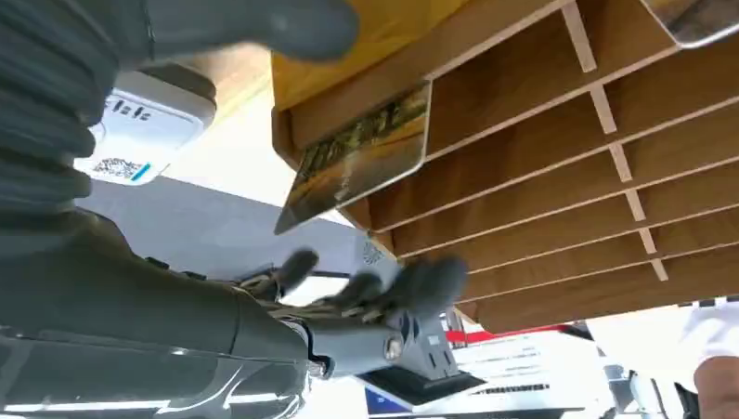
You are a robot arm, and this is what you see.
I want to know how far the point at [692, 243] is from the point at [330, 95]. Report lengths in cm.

16.0 cm.

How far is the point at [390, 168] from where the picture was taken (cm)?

10.9 cm.

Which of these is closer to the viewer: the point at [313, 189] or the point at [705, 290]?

The point at [313, 189].

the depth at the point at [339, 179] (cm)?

12.0 cm.

